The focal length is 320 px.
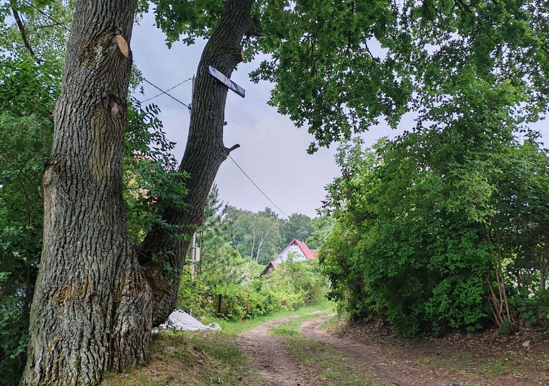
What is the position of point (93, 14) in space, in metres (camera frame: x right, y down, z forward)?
(-2.10, -2.07, 3.62)

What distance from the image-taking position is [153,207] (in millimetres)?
4150

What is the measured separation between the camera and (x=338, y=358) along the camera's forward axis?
5.88m

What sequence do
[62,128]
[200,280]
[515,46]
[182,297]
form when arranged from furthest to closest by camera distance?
[200,280]
[182,297]
[515,46]
[62,128]

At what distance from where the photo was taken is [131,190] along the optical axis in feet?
13.2

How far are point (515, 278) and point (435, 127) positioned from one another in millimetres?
3205

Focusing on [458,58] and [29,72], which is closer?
[29,72]

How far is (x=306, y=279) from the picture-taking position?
24119 mm

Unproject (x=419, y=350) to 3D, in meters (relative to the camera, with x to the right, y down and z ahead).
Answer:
(2.90, 3.16, 6.36)

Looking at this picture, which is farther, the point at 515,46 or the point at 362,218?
the point at 362,218

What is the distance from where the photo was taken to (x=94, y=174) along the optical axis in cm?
333

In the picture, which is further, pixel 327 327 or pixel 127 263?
pixel 327 327

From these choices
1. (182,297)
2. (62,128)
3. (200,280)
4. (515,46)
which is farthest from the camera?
(200,280)

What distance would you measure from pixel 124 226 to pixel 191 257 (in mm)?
8503

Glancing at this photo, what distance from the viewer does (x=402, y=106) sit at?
711 cm

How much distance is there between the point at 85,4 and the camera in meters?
3.65

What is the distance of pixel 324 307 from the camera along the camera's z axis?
22.7 m

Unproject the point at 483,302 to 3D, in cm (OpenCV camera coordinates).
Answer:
(399, 210, 608)

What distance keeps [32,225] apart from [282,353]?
192 inches

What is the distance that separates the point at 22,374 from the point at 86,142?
231 cm

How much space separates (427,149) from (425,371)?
3.96 metres

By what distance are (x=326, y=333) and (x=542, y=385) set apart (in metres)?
7.08

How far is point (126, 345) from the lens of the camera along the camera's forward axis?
3142mm
